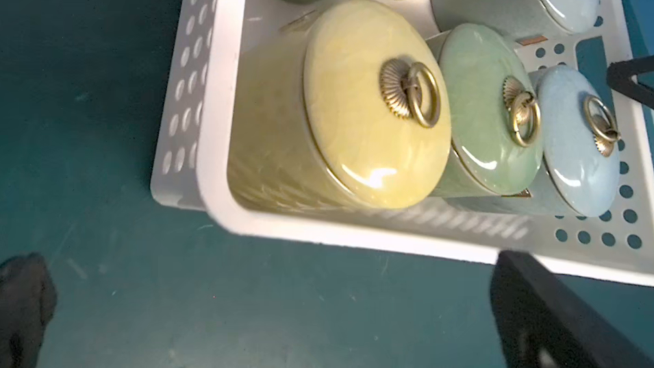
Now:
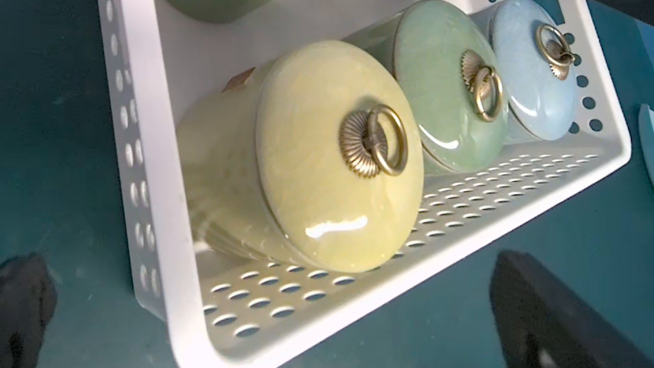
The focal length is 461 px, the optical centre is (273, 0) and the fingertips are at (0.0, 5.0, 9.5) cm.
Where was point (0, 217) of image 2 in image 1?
[26, 213]
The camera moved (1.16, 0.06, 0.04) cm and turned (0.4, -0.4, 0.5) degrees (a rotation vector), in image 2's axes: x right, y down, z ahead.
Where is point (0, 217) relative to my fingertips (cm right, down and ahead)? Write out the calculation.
In image 1: (26, 213)
Lens distortion: small
Corrected for the turn = (26, 213) rotated by (-0.4, 0.4, -0.5) degrees = (31, 218)
Parallax in x = 31 - 0 = 31 px
Pixels from centre = 31 - 273 = -242 px
Depth = (focal length * move right - pixels from centre * move ahead) / parallax = (461 * 1.16 - (-242) * 0.04) / 31 = (534.76 - (-9.68)) / 31 = 544.44 / 31 = 17.6 cm
Right of the camera ≈ -10.4 cm
Down from the camera ≈ 7.7 cm
From the fingertips = (right, down, depth) - fingertips = (-10.4, 7.7, 17.6) - (0.0, 5.0, 9.5) = (-10.4, 2.7, 8.1) cm
Would the fingertips close on that exact spot? no
